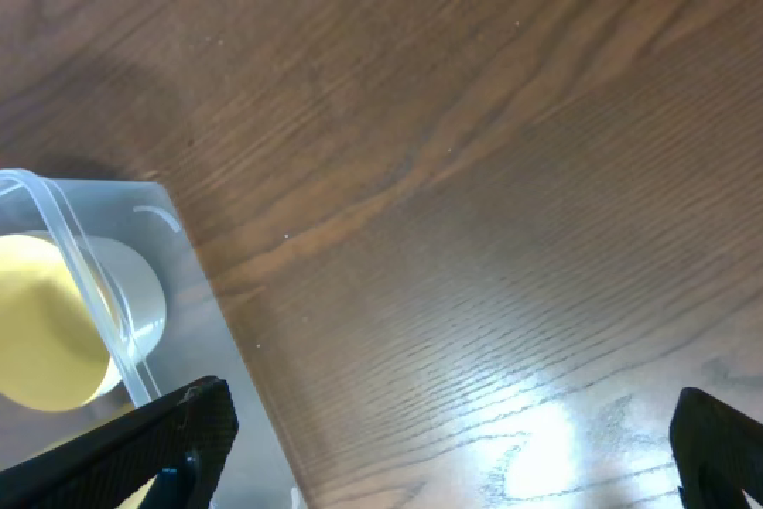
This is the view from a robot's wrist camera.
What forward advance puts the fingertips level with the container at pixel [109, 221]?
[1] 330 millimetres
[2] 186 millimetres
2

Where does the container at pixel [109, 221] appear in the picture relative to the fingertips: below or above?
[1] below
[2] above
2

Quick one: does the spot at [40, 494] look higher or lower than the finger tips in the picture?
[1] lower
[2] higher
1

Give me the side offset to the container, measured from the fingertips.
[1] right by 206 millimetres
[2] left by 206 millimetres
2

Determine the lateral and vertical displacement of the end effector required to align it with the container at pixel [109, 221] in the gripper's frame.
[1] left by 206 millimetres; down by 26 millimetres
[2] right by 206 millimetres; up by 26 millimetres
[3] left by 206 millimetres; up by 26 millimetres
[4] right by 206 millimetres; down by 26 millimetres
1

